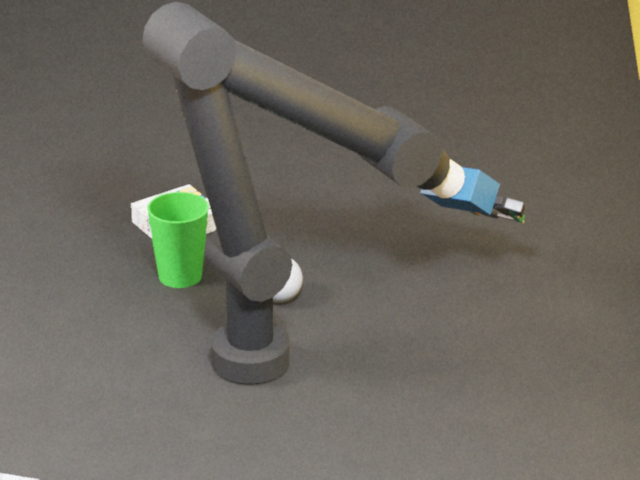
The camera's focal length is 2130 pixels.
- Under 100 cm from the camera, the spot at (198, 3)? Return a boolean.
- False
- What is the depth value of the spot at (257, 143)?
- 284 cm
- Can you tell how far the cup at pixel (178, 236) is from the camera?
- 248 cm
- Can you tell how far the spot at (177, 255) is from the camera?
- 250 cm
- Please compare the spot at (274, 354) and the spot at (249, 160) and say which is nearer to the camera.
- The spot at (274, 354)
